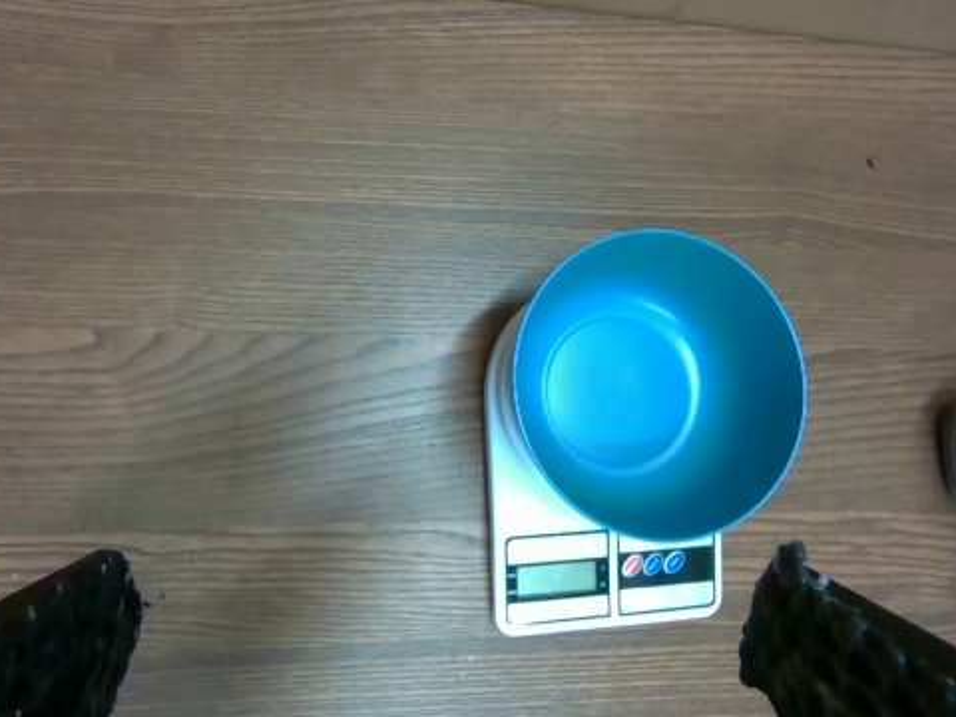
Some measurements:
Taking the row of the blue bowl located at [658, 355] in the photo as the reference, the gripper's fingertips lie below it.
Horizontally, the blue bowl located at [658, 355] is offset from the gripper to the right.
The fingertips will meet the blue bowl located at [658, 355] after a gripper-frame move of 130 mm right, 107 mm down and 302 mm forward.
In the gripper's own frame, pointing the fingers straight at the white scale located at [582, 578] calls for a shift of 81 mm right and 229 mm down.
